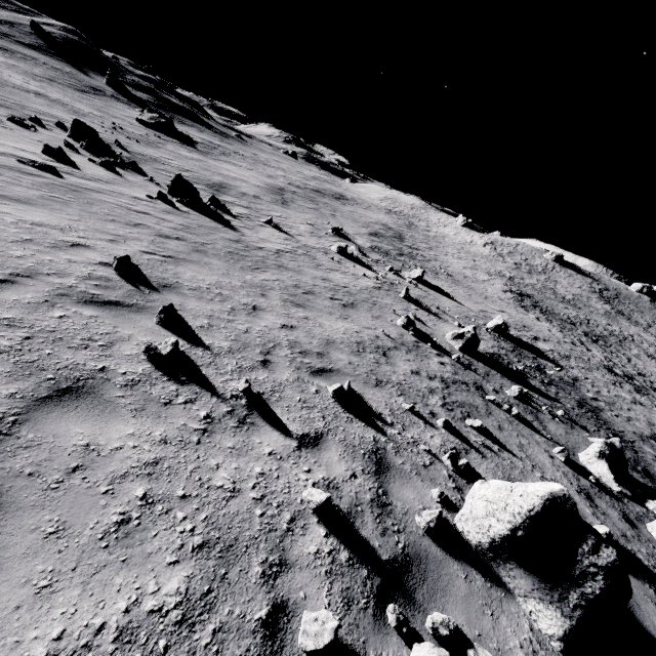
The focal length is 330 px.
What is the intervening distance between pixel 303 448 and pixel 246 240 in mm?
13720

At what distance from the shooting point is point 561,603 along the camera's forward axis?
368cm

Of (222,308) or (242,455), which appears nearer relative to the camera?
(242,455)

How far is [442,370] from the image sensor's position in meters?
11.3

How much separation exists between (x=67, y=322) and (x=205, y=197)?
813 inches

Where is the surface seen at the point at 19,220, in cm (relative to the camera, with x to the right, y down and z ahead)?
(-683, -237, 727)

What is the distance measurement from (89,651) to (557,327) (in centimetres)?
4197

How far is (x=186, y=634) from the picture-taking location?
223 centimetres

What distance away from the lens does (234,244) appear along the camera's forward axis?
14336 millimetres

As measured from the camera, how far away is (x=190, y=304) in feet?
23.2

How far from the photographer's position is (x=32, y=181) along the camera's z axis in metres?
10.5

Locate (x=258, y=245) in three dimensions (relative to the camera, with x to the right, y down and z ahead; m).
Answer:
(-3.44, -4.11, 16.33)

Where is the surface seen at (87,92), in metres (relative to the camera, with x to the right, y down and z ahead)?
(-38.72, -37.90, 52.84)

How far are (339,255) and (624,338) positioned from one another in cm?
4664

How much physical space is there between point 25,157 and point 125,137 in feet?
71.6

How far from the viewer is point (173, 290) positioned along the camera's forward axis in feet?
24.2

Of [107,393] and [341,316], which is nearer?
[107,393]

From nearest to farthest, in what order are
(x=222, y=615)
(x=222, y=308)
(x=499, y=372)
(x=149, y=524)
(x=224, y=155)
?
(x=222, y=615) → (x=149, y=524) → (x=222, y=308) → (x=499, y=372) → (x=224, y=155)

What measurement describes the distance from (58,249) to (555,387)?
1966 centimetres

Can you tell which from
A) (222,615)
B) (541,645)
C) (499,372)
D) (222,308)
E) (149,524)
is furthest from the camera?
(499,372)

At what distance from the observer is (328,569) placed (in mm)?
3107

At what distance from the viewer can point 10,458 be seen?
2.73 meters

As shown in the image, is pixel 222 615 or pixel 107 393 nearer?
pixel 222 615
